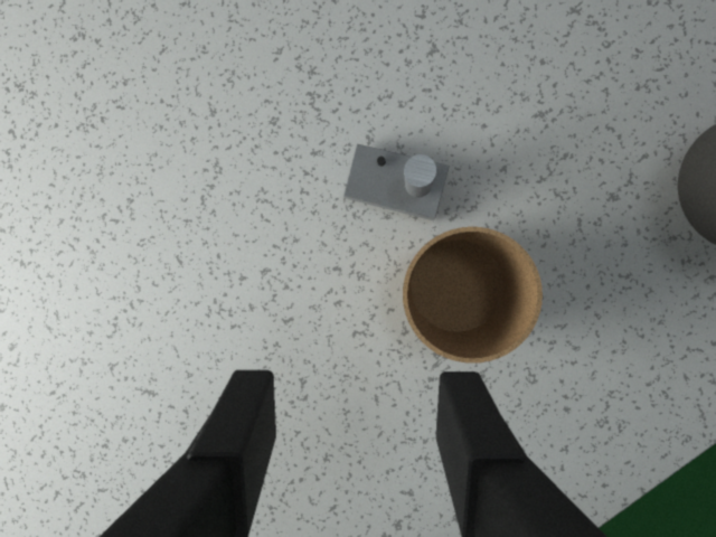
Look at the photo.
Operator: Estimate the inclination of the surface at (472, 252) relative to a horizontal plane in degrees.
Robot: 0
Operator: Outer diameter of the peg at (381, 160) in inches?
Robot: 0.2
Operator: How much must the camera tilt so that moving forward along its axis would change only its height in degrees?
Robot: 7
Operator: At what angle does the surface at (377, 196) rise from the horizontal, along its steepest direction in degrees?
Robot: 1
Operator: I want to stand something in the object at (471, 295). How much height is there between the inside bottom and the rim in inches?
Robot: 3.1
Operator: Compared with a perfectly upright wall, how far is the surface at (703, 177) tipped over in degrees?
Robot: 2
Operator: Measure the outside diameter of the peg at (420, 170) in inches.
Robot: 0.7
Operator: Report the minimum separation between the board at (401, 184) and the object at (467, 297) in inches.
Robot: 0.5
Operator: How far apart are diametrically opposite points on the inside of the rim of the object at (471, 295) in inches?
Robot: 2.8
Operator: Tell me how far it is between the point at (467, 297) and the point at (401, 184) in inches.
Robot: 3.7
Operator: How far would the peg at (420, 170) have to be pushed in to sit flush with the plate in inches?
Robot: 1.9
